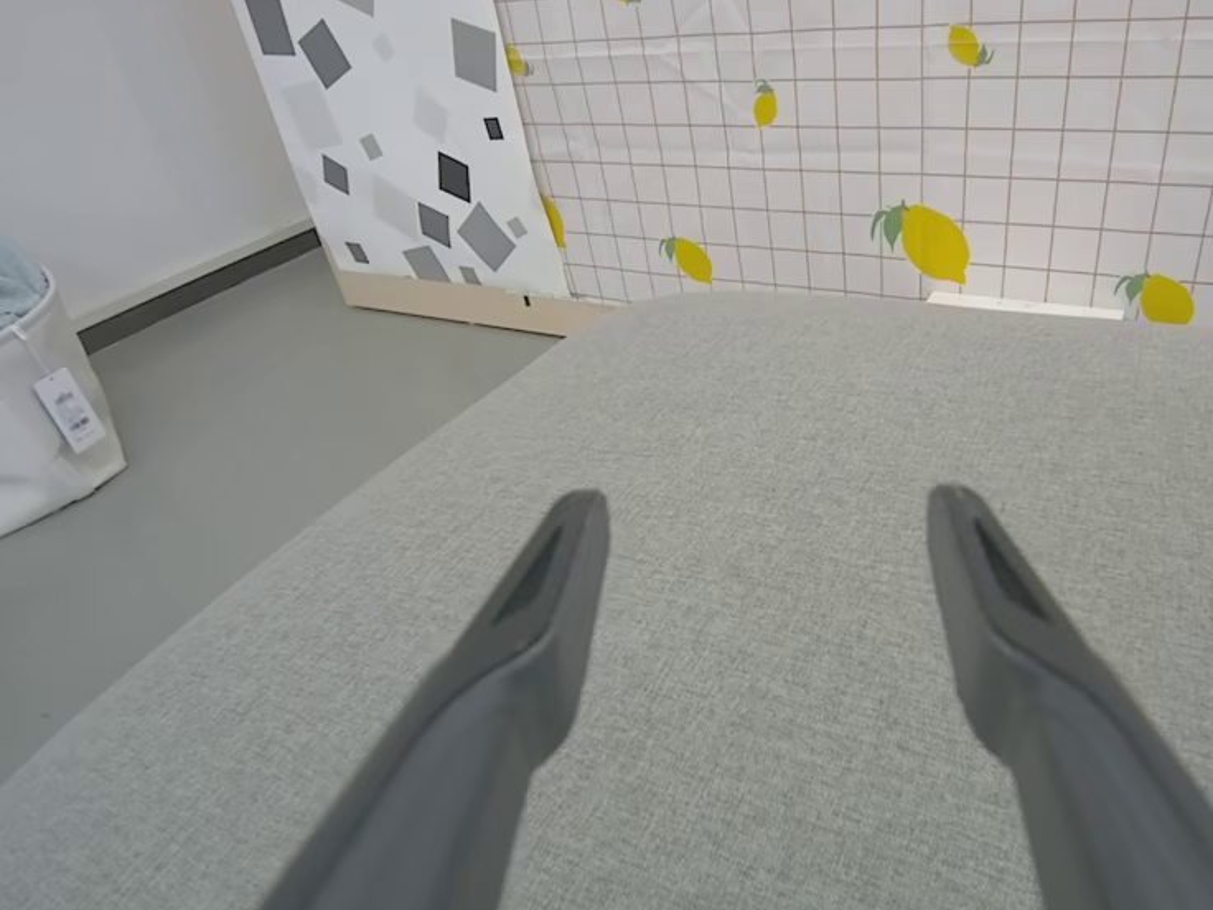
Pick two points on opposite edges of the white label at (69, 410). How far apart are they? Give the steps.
Actual size: about 10.5 cm
Endpoints: (48, 376), (91, 444)
Apparent size = sqrt((91 - 48)^2 + (444 - 376)^2) = 80 px
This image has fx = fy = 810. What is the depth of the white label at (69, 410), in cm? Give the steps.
Distance = focal length * actual size / apparent size = 810 * 10.5 / 80 = 106.3 cm
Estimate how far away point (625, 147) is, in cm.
108.8
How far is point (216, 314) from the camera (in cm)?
168.0
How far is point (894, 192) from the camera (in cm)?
95.6
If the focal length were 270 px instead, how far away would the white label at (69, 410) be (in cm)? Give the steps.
Distance = focal length * actual size / apparent size = 270 * 10.5 / 80 = 35.4 cm
